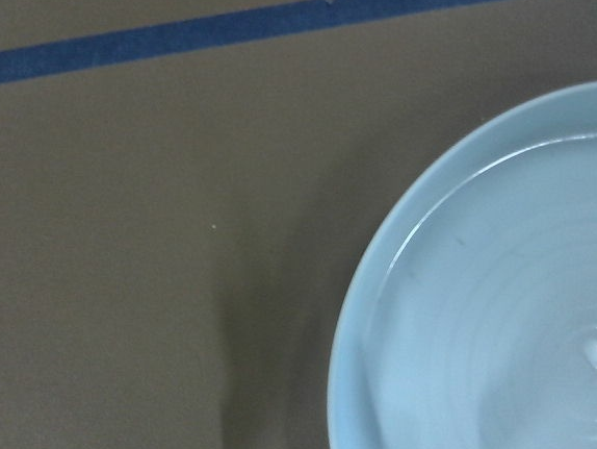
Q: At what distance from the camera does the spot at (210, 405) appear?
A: around 15.4 centimeters
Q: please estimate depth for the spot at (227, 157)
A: around 14.8 centimeters
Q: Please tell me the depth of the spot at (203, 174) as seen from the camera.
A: around 14.8 centimeters
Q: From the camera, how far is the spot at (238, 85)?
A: around 14.8 centimeters
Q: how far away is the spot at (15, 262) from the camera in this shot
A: around 14.8 centimeters
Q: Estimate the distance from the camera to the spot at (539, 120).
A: around 14.7 centimeters
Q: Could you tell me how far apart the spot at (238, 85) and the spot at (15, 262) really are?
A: around 8.7 centimeters
